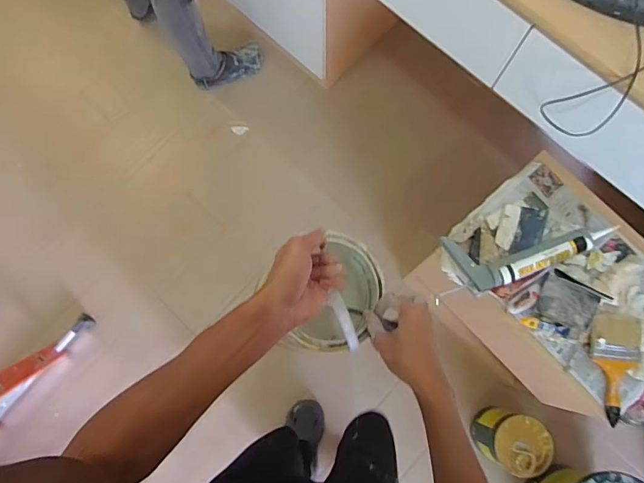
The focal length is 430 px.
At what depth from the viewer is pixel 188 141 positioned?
5.357 feet

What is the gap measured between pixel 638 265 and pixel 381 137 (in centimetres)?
98.0

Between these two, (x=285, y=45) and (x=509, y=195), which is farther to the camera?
(x=285, y=45)

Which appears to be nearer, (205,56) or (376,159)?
(205,56)

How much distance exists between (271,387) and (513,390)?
0.768 meters

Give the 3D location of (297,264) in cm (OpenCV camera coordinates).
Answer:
(-2.5, 2.3, 43.6)

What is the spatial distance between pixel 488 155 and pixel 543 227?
580mm

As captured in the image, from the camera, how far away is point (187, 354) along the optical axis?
16.26 inches

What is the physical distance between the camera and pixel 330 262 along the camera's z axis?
1.587 feet

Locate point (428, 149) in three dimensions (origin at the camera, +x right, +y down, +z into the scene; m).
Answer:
(0.391, -0.338, 1.610)

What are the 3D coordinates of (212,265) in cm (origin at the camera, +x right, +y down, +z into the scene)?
(-42.3, 9.4, 168.2)

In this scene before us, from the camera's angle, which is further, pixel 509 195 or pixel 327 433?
pixel 327 433

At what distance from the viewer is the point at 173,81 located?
166.5 centimetres

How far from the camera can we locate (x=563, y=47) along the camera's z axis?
2.616ft

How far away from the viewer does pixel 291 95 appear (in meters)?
1.662

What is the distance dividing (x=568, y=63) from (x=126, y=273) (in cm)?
142.2

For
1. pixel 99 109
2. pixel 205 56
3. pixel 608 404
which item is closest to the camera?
pixel 608 404

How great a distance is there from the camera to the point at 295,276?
1.411 feet

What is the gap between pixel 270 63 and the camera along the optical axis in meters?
1.630

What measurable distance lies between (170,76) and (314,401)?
4.262ft

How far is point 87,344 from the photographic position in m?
1.448

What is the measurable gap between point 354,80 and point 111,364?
52.53 inches

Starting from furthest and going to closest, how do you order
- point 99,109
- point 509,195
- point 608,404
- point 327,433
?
1. point 99,109
2. point 327,433
3. point 509,195
4. point 608,404
